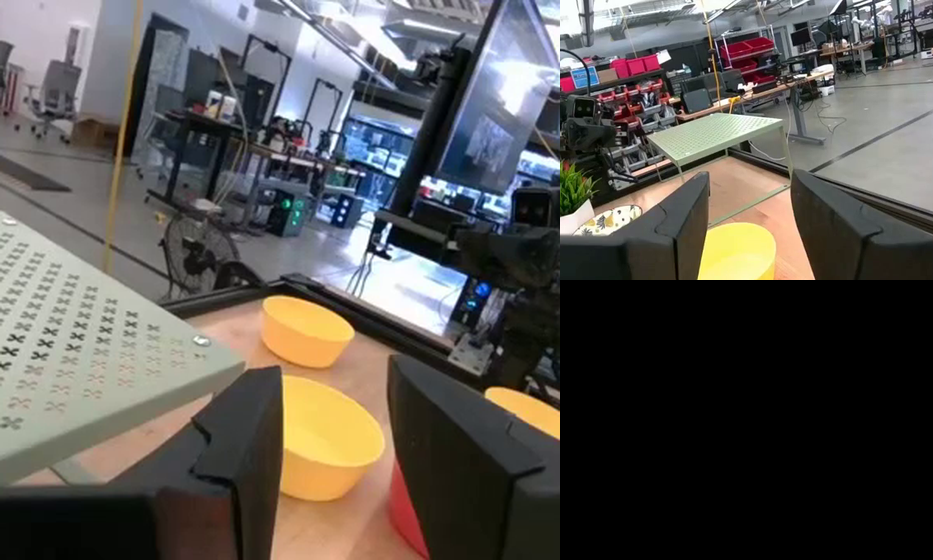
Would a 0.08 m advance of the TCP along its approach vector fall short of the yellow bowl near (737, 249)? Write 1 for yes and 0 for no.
1
